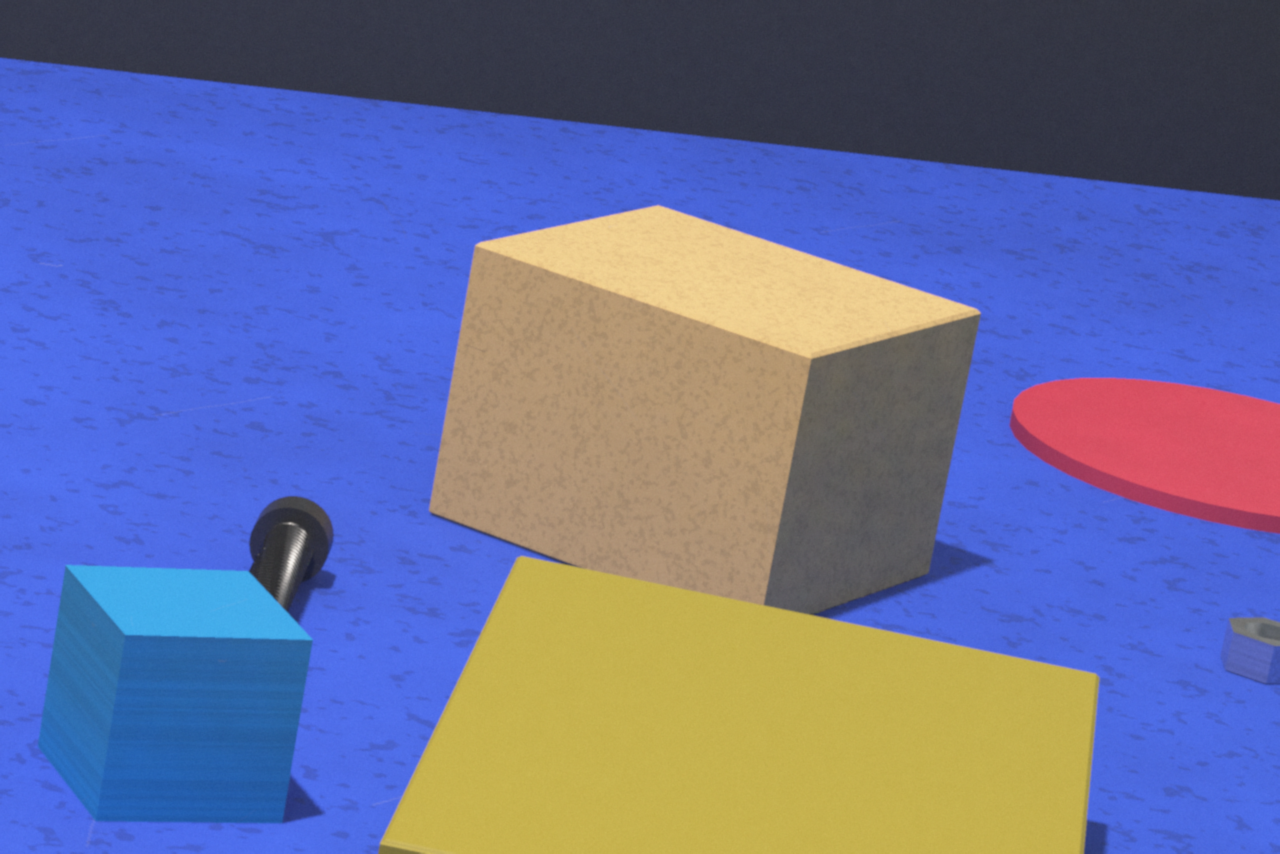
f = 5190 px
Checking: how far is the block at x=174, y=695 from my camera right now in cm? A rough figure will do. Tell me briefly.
I'd estimate 87 cm.
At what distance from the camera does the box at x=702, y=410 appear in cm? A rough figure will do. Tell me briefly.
The box at x=702, y=410 sits about 103 cm away.
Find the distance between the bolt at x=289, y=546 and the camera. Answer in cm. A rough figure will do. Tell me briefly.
Depth: 99 cm.
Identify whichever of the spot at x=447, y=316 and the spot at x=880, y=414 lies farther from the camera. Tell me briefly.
The spot at x=447, y=316, it's more distant.
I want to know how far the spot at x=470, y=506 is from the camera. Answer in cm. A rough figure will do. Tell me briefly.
I'd estimate 106 cm.
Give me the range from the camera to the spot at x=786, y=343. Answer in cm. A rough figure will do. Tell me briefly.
Its depth is about 102 cm.
